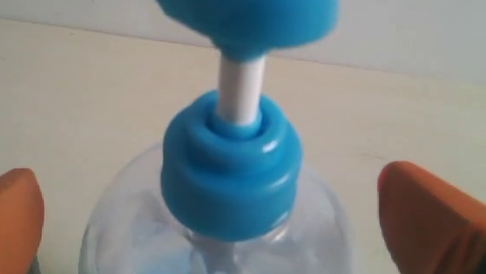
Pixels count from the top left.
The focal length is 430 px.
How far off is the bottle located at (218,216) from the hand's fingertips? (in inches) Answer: The gap is 0.9in.
